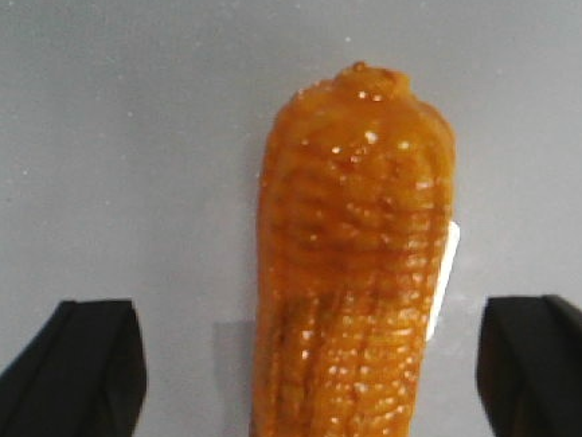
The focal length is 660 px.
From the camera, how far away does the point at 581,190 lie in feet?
0.575

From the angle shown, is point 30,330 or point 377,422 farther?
point 30,330

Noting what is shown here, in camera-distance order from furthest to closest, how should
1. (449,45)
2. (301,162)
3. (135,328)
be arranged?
1. (449,45)
2. (301,162)
3. (135,328)

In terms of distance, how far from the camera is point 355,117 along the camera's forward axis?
0.131 metres

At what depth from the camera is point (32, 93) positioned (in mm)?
169

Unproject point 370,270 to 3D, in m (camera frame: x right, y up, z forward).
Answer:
(0.016, -0.011, 0.135)

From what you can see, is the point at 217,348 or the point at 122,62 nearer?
the point at 122,62

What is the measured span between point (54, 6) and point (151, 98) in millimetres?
32

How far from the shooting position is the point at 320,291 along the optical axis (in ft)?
0.455

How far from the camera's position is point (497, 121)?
0.556 ft

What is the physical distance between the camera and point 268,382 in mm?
152

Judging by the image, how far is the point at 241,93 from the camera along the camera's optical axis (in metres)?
0.168

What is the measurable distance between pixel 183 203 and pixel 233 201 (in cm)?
1.3

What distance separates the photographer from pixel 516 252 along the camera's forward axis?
181 mm

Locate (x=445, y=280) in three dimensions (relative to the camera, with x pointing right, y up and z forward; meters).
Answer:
(0.043, -0.017, 0.184)

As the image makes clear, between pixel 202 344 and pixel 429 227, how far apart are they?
85 millimetres

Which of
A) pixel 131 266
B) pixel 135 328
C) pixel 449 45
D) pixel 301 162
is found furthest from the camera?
pixel 131 266

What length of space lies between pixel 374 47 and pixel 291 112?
0.037m

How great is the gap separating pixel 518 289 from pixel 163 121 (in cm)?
10.7

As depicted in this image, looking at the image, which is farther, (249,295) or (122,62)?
(249,295)

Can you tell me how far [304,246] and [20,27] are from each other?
0.092m

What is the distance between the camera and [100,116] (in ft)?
0.559

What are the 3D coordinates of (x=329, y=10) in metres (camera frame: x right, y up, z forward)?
(0.010, 0.052, 0.161)
